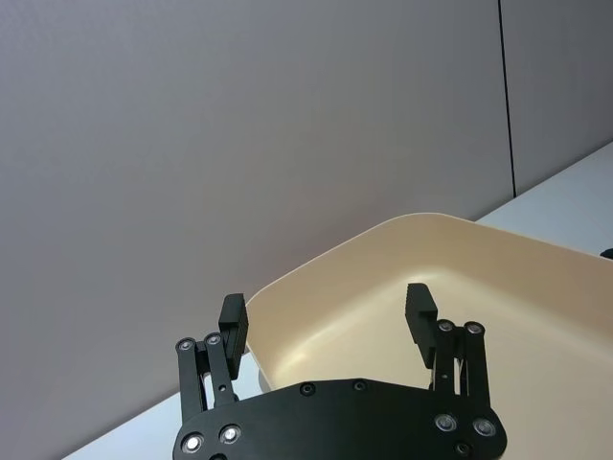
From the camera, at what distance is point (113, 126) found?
0.30 m

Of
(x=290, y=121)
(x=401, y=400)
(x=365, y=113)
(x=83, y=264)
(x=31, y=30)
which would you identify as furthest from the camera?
(x=365, y=113)

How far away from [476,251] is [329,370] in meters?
0.19

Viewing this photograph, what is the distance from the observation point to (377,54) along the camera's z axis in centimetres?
39.6

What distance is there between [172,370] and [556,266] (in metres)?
0.37

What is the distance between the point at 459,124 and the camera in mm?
473

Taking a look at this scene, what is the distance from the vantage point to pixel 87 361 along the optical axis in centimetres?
33.9

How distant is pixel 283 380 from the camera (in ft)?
1.17

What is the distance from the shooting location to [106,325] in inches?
13.34

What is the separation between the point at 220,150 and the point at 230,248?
0.10 metres

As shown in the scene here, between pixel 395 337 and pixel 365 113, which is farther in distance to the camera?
pixel 365 113

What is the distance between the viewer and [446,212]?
1.651ft

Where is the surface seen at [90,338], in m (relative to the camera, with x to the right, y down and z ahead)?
(-0.195, 0.102, 0.335)

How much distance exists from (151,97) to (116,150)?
2.09 inches

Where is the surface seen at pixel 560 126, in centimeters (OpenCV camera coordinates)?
(38.3, -14.7, 56.6)

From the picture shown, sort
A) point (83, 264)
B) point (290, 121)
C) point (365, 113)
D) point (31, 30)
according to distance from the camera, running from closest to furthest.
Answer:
point (31, 30) → point (83, 264) → point (290, 121) → point (365, 113)

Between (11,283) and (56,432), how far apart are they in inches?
5.90

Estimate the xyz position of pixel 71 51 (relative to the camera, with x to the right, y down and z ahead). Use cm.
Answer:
(-17.7, -12.9, 27.9)

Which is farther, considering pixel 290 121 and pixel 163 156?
pixel 290 121

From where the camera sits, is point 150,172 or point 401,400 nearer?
point 401,400

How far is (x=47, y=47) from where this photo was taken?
272 mm

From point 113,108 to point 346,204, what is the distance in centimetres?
24.5

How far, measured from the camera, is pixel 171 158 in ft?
1.08
